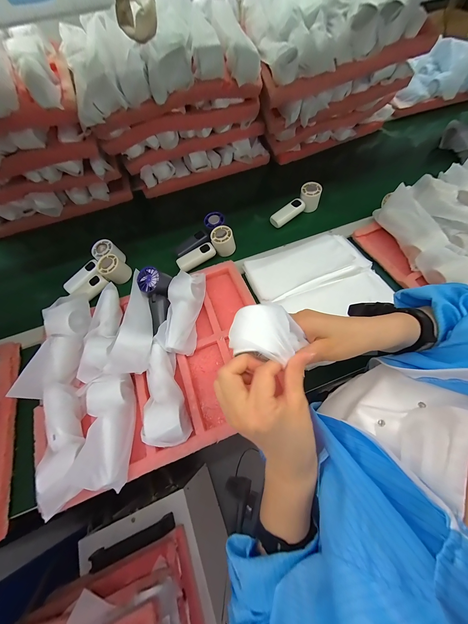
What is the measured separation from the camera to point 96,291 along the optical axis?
49.9 centimetres

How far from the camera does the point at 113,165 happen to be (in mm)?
623

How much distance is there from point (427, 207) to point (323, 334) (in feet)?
1.544

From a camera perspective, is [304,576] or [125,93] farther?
[125,93]

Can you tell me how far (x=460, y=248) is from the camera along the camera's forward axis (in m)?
0.449

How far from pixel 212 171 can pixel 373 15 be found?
0.489 metres

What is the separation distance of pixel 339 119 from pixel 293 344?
31.55 inches

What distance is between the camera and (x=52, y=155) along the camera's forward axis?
53.8 centimetres

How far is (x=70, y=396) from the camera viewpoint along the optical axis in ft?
1.194

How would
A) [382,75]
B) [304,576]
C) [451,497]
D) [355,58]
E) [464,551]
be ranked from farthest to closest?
[382,75] → [355,58] → [304,576] → [451,497] → [464,551]

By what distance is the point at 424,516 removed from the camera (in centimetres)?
15.1

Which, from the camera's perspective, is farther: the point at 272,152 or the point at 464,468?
the point at 272,152

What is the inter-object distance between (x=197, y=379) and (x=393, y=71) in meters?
0.942

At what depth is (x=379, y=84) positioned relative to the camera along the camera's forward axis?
0.603 m

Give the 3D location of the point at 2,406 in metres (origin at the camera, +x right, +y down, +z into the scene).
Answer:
(-0.435, 0.178, 0.401)

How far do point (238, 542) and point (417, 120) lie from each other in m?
1.409

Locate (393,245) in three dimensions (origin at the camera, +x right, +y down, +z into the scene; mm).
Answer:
(379, -157, 507)

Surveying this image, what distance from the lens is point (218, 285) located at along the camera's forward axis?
495 millimetres

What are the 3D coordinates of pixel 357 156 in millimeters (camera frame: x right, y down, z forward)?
(462, -584, 799)

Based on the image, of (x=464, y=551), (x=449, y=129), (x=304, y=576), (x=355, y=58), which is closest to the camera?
(x=464, y=551)

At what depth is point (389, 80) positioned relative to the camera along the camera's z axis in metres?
0.599

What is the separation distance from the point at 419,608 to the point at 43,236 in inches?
38.65

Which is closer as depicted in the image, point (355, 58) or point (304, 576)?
point (304, 576)
